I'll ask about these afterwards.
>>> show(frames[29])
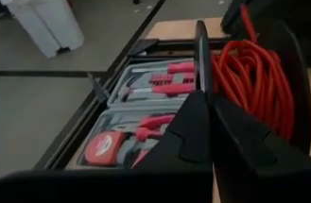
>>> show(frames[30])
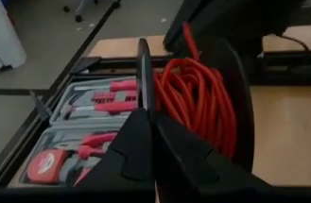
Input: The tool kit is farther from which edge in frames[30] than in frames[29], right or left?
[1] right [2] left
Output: 1
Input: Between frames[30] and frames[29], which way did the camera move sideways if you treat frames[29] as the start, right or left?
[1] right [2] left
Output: 1
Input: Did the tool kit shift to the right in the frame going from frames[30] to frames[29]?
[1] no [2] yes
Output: 2
